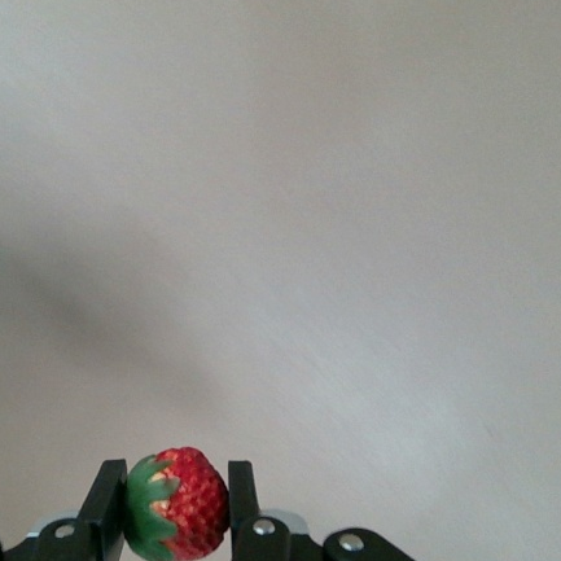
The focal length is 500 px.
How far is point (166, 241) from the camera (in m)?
0.308
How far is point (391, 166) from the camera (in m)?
0.308
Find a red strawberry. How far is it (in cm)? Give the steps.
Position in the image: (176, 492)
Endpoints: (171, 448), (179, 560)
Span in the image = √((179 − 171)² + (560 − 448)²) = 112 px
Actual span ≈ 2.9 cm
Distance from the camera = focal length × actual span / span in the image = 500 × 2.9 / 112 = 12.9 cm
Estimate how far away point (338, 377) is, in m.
0.312
